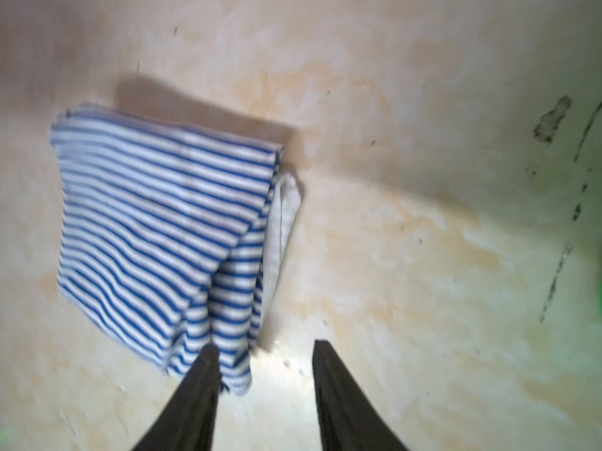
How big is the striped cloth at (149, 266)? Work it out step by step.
True size ≈ 16.0 cm
Edge pixels: (135, 352), (172, 125)
Apparent size = √((172 − 135)² + (352 − 125)²) = 230 px
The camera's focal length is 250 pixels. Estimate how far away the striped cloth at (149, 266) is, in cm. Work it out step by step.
Distance = focal length × true size ÷ apparent size = 250 × 16.0 ÷ 230 = 17.4 cm
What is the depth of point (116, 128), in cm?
19.0
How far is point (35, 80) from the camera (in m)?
0.290
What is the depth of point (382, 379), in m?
0.169
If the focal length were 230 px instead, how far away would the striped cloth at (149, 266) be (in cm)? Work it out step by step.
Distance = focal length × true size ÷ apparent size = 230 × 16.0 ÷ 230 = 16.0 cm
